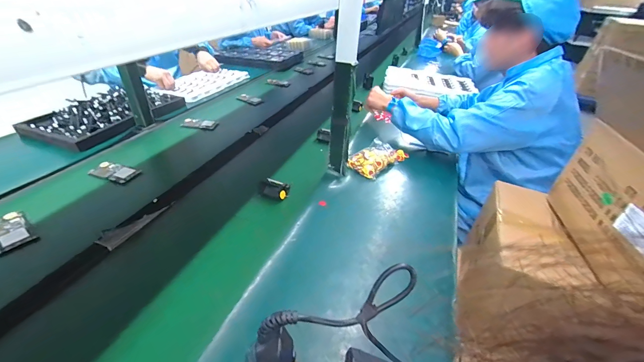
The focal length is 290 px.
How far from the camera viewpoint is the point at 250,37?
6.515ft

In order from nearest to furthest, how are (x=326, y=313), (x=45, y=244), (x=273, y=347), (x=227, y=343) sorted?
(x=273, y=347) < (x=227, y=343) < (x=326, y=313) < (x=45, y=244)

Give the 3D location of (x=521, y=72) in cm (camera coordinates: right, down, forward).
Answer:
(57.4, -31.1, 83.6)

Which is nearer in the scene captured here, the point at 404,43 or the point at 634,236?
the point at 634,236

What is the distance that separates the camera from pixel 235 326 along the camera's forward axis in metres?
0.45

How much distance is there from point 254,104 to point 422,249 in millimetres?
929

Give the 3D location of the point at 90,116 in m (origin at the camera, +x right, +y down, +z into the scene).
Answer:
(-0.711, -0.198, 0.891)

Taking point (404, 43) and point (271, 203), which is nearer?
point (271, 203)

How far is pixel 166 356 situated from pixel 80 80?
3.703 feet

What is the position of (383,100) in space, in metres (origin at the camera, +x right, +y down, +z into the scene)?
(0.217, -0.283, 1.025)

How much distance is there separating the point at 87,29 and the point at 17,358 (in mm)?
608

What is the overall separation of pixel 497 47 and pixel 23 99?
1.54 meters

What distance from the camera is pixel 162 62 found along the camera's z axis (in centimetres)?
144.3

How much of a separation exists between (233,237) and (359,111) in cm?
77.2

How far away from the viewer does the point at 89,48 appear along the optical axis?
23.53 inches

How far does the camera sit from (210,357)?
0.41m

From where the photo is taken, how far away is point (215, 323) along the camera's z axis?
0.55m

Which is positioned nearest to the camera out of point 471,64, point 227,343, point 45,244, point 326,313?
point 227,343

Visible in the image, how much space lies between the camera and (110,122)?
91.9 centimetres

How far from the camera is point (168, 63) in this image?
1474 millimetres

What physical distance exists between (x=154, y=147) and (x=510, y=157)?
1130 mm

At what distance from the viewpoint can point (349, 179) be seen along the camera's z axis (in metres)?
0.81

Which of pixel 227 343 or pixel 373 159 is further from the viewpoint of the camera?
pixel 373 159
